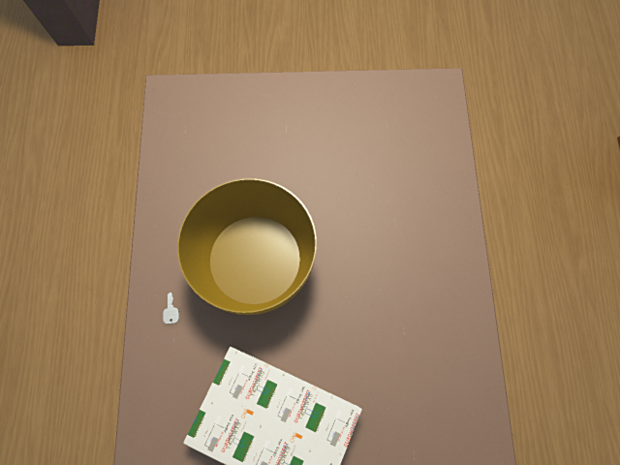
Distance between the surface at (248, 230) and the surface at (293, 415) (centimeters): 26 centimetres
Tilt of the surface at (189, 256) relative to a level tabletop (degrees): 81 degrees
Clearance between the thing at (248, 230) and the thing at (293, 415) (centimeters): 5 centimetres
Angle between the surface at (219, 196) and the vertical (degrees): 4 degrees
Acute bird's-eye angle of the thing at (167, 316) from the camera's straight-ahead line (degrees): 7 degrees
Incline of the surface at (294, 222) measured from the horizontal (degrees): 68 degrees
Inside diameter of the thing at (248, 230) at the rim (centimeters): 17 centimetres
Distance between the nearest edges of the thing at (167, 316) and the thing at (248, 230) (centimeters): 5 centimetres
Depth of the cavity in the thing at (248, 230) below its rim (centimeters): 9 centimetres
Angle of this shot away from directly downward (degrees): 17 degrees
